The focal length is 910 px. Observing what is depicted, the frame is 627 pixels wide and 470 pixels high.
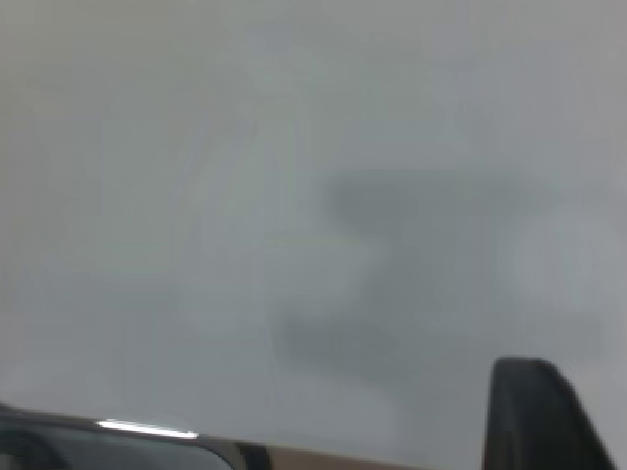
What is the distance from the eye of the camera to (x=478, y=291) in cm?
49.0

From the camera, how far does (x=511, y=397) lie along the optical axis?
0.11 m

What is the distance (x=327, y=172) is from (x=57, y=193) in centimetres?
14.5

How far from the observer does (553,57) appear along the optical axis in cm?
49.0

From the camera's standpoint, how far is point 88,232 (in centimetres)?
48.0

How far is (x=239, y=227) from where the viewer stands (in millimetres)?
484

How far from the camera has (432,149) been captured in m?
0.49

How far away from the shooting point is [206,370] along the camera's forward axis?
0.48 meters

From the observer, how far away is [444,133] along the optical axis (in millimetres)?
488

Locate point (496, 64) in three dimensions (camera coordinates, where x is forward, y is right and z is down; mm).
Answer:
(488, 97, -91)

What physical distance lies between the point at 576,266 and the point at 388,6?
17.0cm

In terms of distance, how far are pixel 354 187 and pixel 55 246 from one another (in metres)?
0.16

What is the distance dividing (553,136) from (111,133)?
23.5 centimetres

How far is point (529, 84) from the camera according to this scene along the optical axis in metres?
0.49

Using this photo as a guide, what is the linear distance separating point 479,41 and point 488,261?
0.386 feet

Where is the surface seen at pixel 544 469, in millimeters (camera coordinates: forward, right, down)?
(97, 24, 24)

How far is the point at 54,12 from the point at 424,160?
0.21m

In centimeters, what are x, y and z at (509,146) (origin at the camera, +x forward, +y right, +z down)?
(49.0, 10.4, -4.7)
